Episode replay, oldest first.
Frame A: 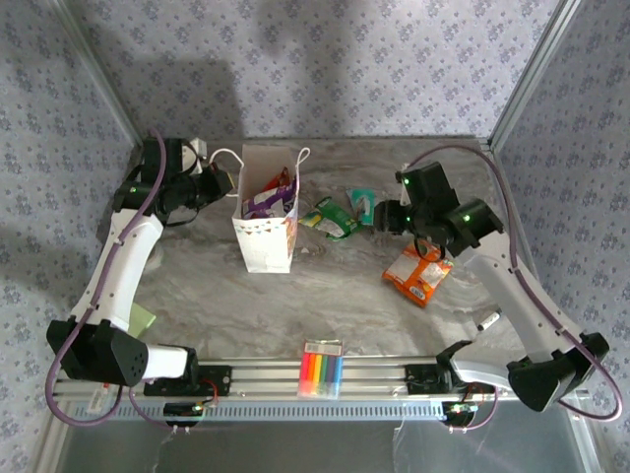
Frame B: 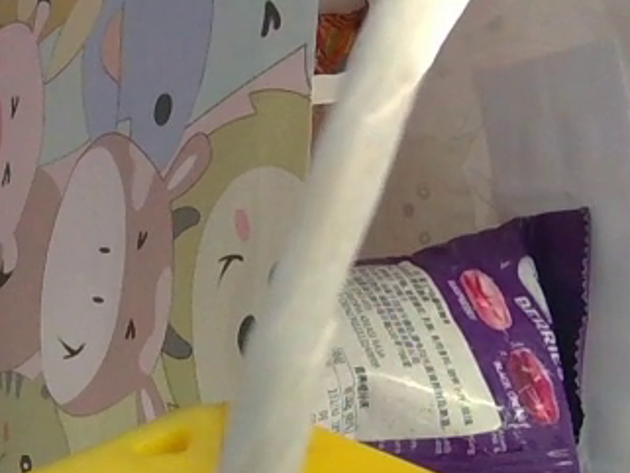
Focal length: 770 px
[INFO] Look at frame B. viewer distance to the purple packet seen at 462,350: 18.6 centimeters
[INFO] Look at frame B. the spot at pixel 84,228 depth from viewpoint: 14.8 centimeters
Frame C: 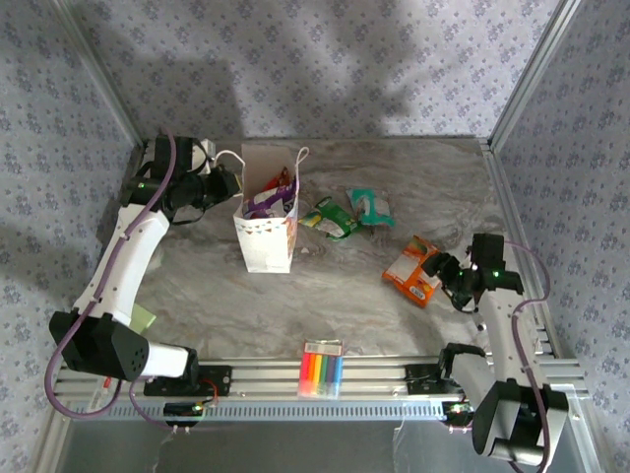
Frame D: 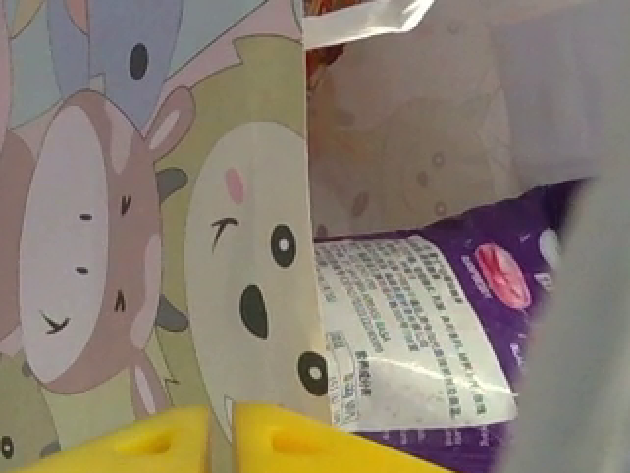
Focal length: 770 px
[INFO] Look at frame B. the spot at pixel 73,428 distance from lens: 14.1 centimeters
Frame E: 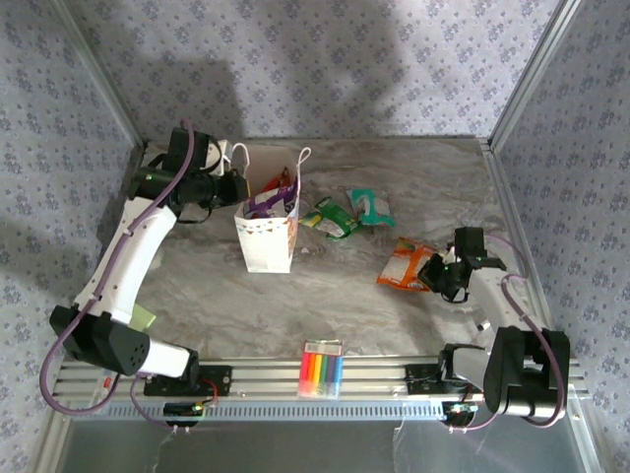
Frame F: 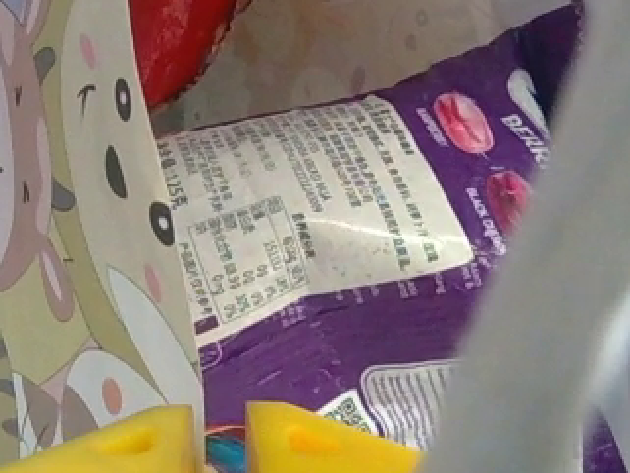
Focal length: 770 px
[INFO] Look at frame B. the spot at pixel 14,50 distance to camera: 18.9 centimeters
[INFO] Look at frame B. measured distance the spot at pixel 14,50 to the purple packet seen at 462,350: 13.3 centimeters
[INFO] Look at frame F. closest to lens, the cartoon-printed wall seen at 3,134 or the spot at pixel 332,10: the cartoon-printed wall seen at 3,134
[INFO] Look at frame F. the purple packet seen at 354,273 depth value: 15.0 centimeters
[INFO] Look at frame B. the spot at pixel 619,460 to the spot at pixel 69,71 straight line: 16.4 centimeters
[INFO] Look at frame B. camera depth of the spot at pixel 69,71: 16.3 centimeters
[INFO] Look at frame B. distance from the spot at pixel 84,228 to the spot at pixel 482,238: 11.5 centimeters
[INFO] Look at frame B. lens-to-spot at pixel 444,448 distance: 17.8 centimeters
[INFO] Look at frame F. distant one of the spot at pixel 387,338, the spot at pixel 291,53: the spot at pixel 291,53
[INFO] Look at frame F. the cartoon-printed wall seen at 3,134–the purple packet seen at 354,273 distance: 7.0 centimeters
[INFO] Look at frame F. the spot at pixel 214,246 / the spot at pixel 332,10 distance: 12.0 centimeters
